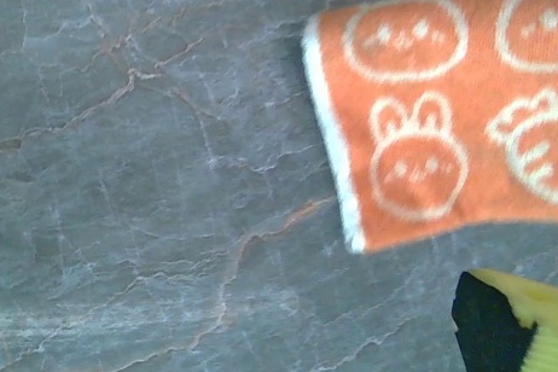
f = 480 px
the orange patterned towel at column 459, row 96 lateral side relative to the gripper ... Right.
